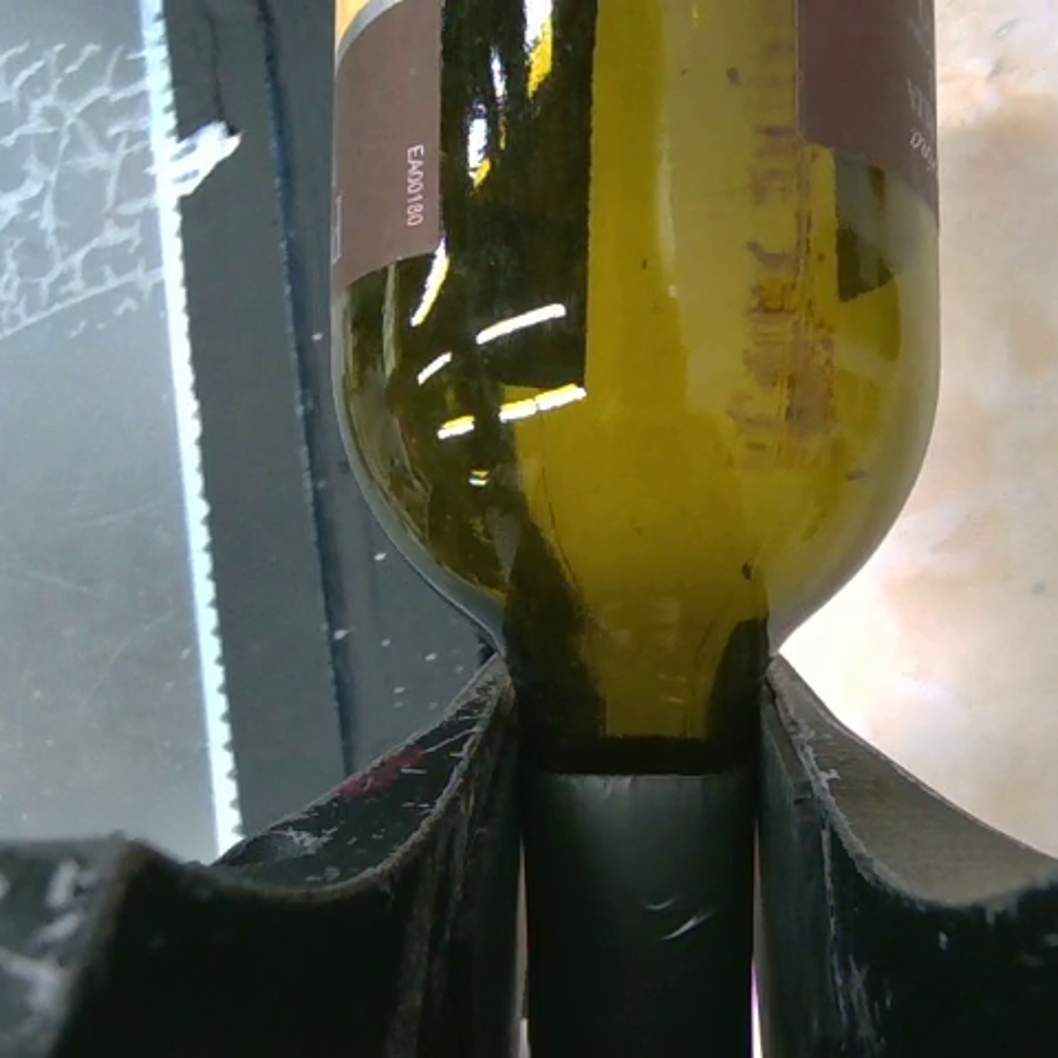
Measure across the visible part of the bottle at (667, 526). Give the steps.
Real size ≈ 5.6 cm
Edge pixels: (384, 526), (889, 526)
Size in the image = 889 − 384 = 505 px
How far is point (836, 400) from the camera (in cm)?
9.6
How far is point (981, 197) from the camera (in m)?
0.27
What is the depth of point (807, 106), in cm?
9.3
